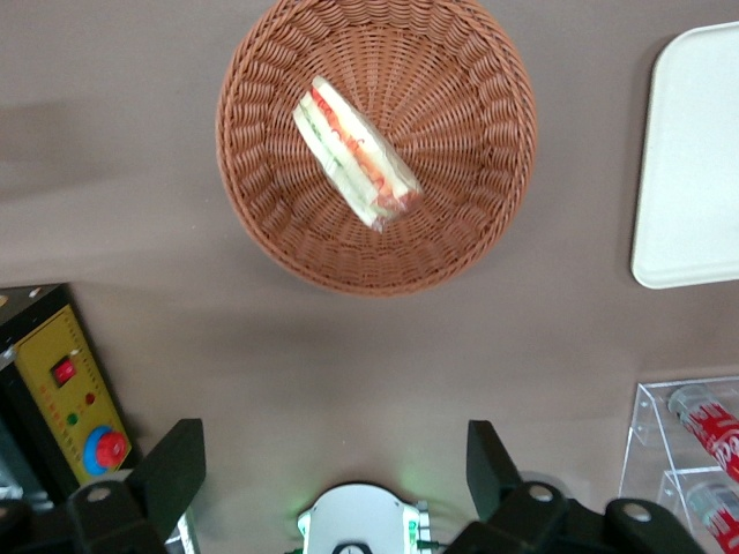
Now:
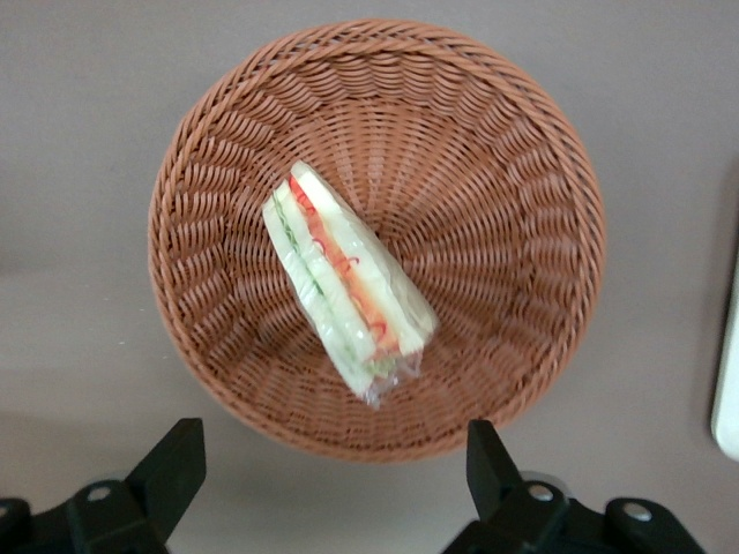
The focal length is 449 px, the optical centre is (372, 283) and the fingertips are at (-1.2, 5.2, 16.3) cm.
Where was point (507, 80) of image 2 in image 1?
[460, 5]
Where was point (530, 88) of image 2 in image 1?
[477, 10]
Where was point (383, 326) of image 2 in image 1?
[382, 180]
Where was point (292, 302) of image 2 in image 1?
[317, 185]
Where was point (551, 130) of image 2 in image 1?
[493, 41]
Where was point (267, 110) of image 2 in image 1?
[292, 38]
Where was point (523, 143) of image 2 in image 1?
[477, 52]
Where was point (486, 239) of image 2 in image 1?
[456, 128]
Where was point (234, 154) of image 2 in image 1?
[270, 73]
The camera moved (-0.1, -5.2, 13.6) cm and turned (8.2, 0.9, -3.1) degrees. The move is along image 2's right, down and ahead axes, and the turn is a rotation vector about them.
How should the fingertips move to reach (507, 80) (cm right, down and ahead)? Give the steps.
Match in image 1: (460, 5)
Lens distortion: small
With the camera's turn undone = (460, 5) rotated by (-8.2, -0.9, 3.1) degrees = (459, 92)
Disparity in x = 459 - 507 = -48 px
Pixels from centre = 459 - 372 = 87 px
Depth = (focal length · move right - pixels from centre · move ahead) / disparity = (449 · (-0.1) - 87 · 13.6) / (-48) = (-44.9 - 1183.2) / (-48) = -1228.1 / (-48) = 25.6 cm
Right of the camera = (x - centre x) · depth / focal length = (507 - 372) · 25.6 / 449 = 7.7 cm
Down from the camera = (y - centre y) · depth / focal length = (80 - 283) · 25.6 / 449 = -11.6 cm
From the fingertips = (right, down, depth) - fingertips = (7.7, -11.6, 25.6) - (-1.2, 5.2, 16.3) = (8.9, -16.8, 9.3) cm
Would closing now pinch that exact spot? no
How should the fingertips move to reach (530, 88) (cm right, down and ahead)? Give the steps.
Match in image 1: (477, 10)
Lens distortion: small
With the camera's turn undone = (477, 10) rotated by (-8.2, -0.9, 3.1) degrees = (474, 97)
Disparity in x = 474 - 530 = -56 px
Pixels from centre = 474 - 372 = 102 px
Depth = (focal length · move right - pixels from centre · move ahead) / disparity = (449 · (-0.1) - 102 · 13.6) / (-56) = (-44.9 - 1387.2) / (-56) = -1432.1 / (-56) = 25.6 cm
Right of the camera = (x - centre x) · depth / focal length = (530 - 372) · 25.6 / 449 = 9.0 cm
Down from the camera = (y - centre y) · depth / focal length = (88 - 283) · 25.6 / 449 = -11.1 cm
From the fingertips = (right, down, depth) - fingertips = (9.0, -11.1, 25.6) - (-1.2, 5.2, 16.3) = (10.2, -16.3, 9.3) cm
Would closing now pinch that exact spot? no
